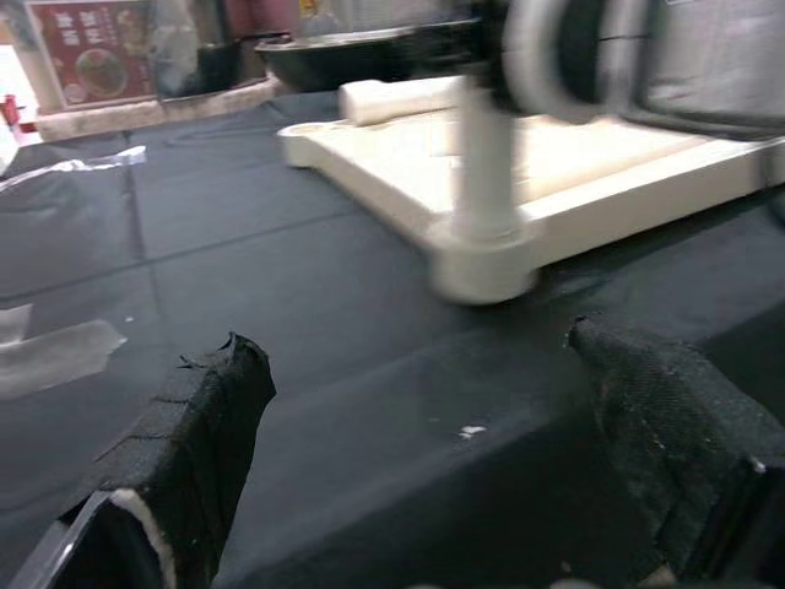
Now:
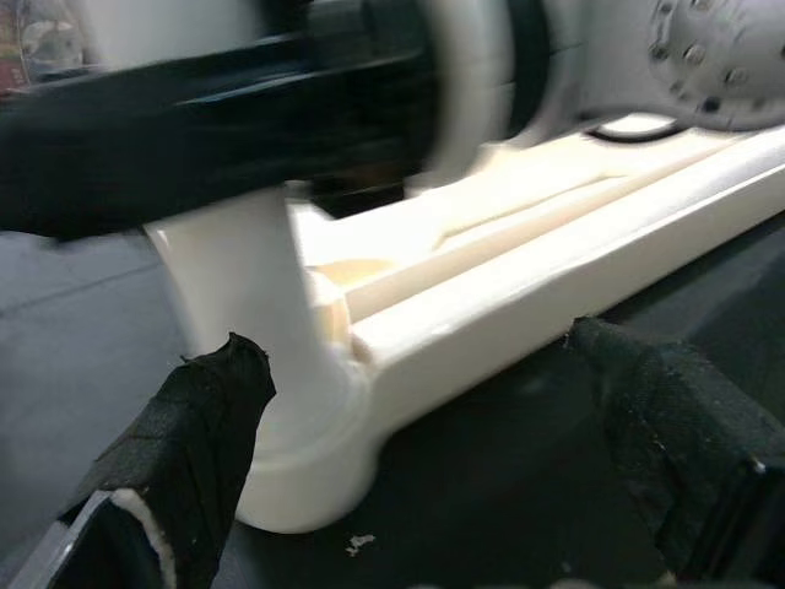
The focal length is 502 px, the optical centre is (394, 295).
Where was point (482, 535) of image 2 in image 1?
[579, 436]
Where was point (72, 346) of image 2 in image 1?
[223, 283]
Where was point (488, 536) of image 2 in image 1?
[584, 438]
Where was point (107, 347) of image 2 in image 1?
[251, 286]
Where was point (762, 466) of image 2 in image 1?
on the gripper
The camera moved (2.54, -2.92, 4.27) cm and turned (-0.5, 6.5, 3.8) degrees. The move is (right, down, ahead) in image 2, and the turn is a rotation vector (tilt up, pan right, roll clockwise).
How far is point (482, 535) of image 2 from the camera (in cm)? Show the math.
In image 1: (579, 436)
Lens distortion: small
Without the rotation = (579, 436) rotated by (0.5, -6.5, -3.8) degrees = (525, 416)
Shift in y = 416 - 535 = -119 px
Pixels from centre = 416 - 295 = 121 px
Depth = (focal length * move down - pixels from centre * move ahead) / shift = (502 * (-2.92) - 121 * 4.27) / (-119) = (-1465.84 - 516.67) / (-119) = -1982.51 / (-119) = 16.7 cm
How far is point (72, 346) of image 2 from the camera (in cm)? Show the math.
In image 1: (223, 283)
Lens distortion: small
Without the rotation = (223, 283) rotated by (0.5, -6.5, -3.8) degrees = (156, 292)
Shift in x = 156 - 72 = 84 px
Pixels from centre = 156 - 394 = -238 px
Depth = (focal length * move right - pixels from centre * move ahead) / shift = (502 * 2.54 - (-238) * 4.27) / 84 = (1275.08 - (-1016.26)) / 84 = 2291.34 / 84 = 27.3 cm
